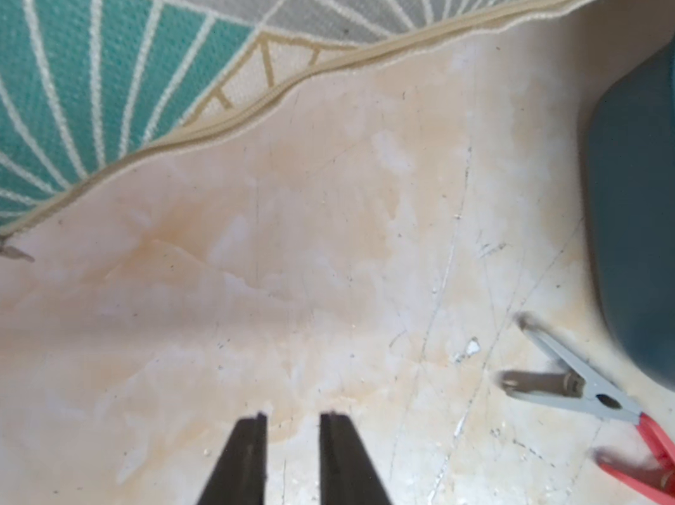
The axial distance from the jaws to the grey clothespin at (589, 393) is 6.6 centimetres.
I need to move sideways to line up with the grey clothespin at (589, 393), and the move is 13.0 centimetres to the right.
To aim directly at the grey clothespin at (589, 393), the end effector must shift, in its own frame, down.
